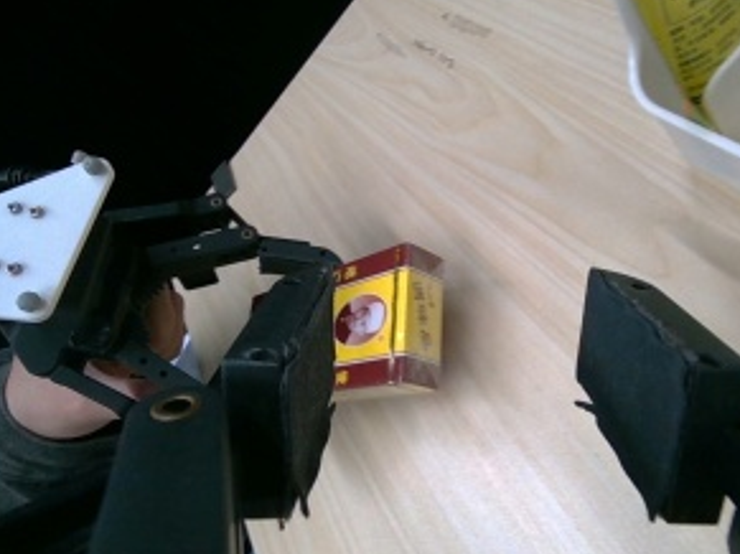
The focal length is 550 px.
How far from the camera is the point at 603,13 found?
265 mm

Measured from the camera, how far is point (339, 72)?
41.2 centimetres

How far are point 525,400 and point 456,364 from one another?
0.04 m

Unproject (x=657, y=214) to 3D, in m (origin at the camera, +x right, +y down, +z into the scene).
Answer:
(0.114, -0.025, 0.212)

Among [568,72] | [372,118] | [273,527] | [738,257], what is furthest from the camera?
[372,118]

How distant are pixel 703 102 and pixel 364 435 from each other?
202 millimetres

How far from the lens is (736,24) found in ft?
0.46

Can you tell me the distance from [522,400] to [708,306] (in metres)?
0.08

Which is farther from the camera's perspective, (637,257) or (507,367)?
(507,367)

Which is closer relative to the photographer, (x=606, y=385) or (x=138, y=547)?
(x=138, y=547)

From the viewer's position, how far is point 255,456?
0.07m

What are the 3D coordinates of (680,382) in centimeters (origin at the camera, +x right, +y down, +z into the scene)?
(4.0, 1.4, 6.9)

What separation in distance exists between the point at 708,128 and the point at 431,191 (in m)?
0.16

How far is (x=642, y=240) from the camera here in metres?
0.21

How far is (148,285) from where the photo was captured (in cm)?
25.9

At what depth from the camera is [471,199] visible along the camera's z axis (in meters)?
0.28

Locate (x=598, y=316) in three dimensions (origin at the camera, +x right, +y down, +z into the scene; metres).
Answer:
(0.040, 0.007, 0.093)

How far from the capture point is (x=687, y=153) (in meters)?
0.19

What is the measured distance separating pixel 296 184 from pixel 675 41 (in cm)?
29.0

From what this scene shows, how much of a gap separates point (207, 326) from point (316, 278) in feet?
1.08

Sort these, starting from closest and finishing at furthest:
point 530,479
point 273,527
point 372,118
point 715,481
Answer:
point 715,481 < point 530,479 < point 273,527 < point 372,118

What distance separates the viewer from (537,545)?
20.0cm

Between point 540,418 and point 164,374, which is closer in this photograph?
point 540,418
